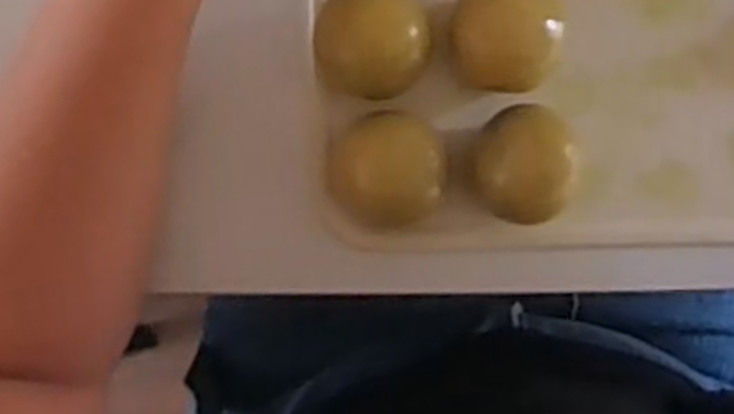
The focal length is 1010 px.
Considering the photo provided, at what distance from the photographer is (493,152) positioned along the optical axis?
1.362 ft

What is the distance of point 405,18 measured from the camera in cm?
40.8

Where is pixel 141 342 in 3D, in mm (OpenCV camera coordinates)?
(-258, 156, 1156)

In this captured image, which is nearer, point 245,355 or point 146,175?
point 146,175

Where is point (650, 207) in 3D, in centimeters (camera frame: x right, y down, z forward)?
(12.6, 0.0, 45.0)

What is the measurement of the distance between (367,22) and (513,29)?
5.8cm

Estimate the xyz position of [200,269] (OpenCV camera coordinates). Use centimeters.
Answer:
(-7.7, 2.9, 46.6)

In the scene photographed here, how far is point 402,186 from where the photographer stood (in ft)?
1.351

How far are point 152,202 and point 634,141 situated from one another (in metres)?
0.208

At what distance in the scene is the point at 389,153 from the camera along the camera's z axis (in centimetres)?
41.1

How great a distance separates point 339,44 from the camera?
414mm

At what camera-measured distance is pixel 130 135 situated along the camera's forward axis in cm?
38.3

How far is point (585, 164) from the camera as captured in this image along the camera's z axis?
17.50 inches

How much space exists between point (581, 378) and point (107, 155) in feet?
0.974

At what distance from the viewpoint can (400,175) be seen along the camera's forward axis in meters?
0.411

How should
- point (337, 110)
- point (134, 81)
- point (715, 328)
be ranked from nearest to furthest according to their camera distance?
point (134, 81) → point (337, 110) → point (715, 328)

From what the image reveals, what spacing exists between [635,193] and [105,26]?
236 millimetres

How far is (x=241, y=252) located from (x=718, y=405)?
0.254 m

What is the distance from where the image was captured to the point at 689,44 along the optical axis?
44.0 centimetres

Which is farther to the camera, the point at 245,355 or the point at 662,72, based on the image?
the point at 245,355

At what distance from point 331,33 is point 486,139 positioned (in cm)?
7.6

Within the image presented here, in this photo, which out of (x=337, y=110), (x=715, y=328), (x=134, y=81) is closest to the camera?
(x=134, y=81)

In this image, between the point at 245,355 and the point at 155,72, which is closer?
the point at 155,72
